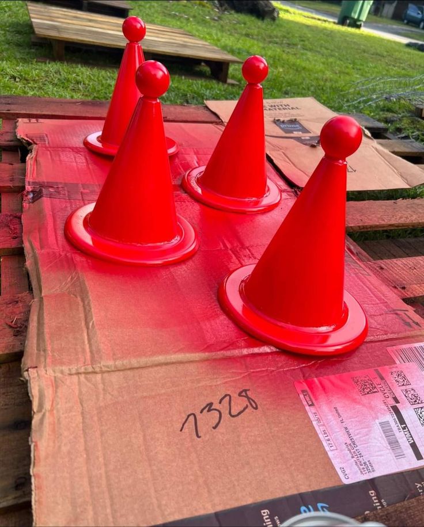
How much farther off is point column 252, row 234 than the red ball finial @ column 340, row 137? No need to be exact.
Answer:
226 millimeters.
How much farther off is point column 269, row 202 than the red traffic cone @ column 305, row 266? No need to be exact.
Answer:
235 millimeters.
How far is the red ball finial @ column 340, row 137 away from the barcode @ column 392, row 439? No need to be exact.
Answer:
262 millimeters.
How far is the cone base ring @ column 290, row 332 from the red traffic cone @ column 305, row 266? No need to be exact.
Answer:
64 millimeters.
